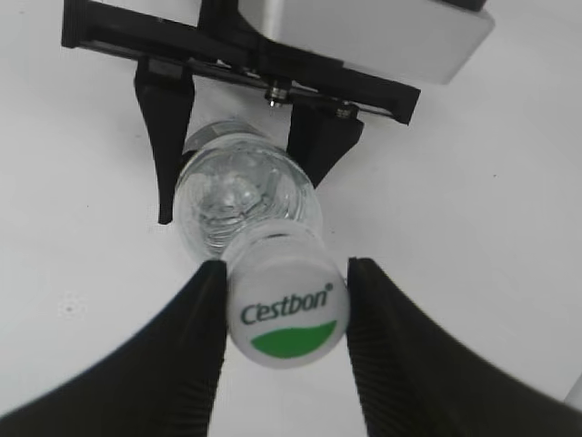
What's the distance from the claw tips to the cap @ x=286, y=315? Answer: About 0.6 in.
